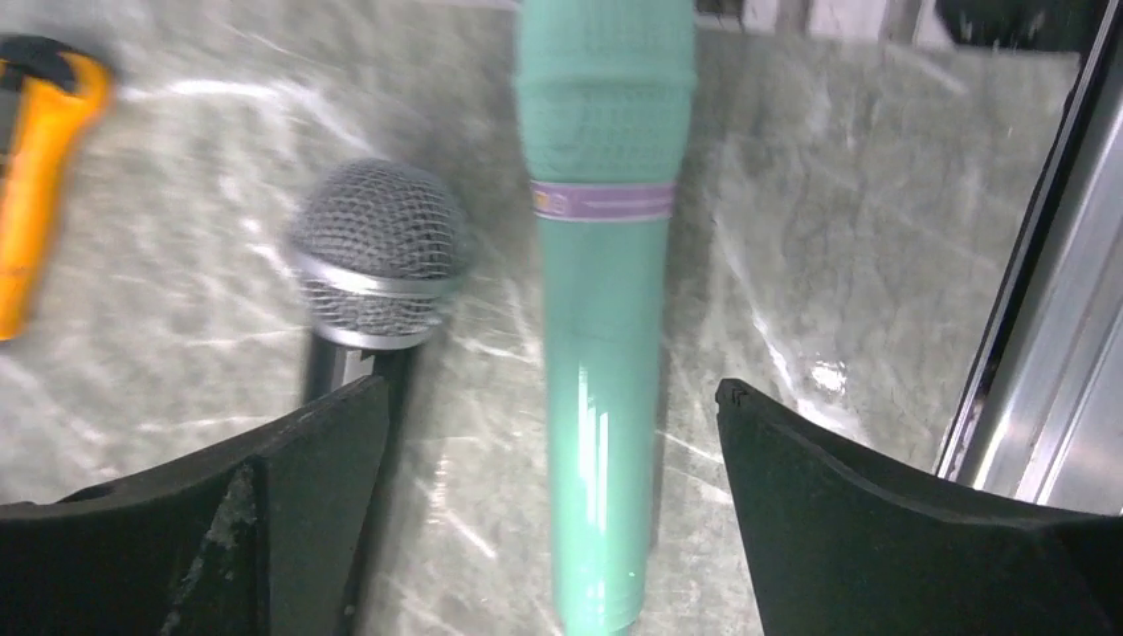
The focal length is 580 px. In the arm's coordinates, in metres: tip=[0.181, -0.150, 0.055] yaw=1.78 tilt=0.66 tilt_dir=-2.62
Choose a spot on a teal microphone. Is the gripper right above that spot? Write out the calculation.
Teal microphone: at (603, 331)
Going straight down, the gripper lands at: (563, 369)
Gap right in the image ≈ 0.011 m
Gap up in the image ≈ 0.013 m
Image right, in the arm's axes = (cos(yaw), sin(yaw)) = (cos(1.78), sin(1.78)) = (-0.208, 0.978)
Image up, in the arm's axes = (-sin(yaw), cos(yaw)) = (-0.978, -0.208)
Move = gap right × image right + gap up × image up = 0.011 × (-0.208, 0.978) + 0.013 × (-0.978, -0.208) = (-0.015, 0.008) m
Goal = tip + move = (0.181, -0.150) + (-0.015, 0.008) = (0.166, -0.142) m
Distance to move = √((-0.015)² + 0.008²) = 0.017 m
Lined up (within 0.02 m)? 0.017 < 0.02, so yes
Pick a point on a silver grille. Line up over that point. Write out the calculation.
Silver grille: at (378, 252)
Going straight down, the gripper lands at: (563, 369)
Gap right in the image ≈ -0.043 m
Gap up in the image ≈ 0.035 m
Image right, in the arm's axes = (cos(yaw), sin(yaw)) = (cos(1.78), sin(1.78)) = (-0.208, 0.978)
Image up, in the arm's axes = (-sin(yaw), cos(yaw)) = (-0.978, -0.208)
Move = gap right × image right + gap up × image up = -0.043 × (-0.208, 0.978) + 0.035 × (-0.978, -0.208) = (-0.025, -0.049) m
Goal = tip + move = (0.181, -0.150) + (-0.025, -0.049) = (0.156, -0.199) m
Distance to move = √((-0.025)² + (-0.049)²) = 0.055 m
Already lined up (within 0.02 m)? 0.055 ≥ 0.02, so no
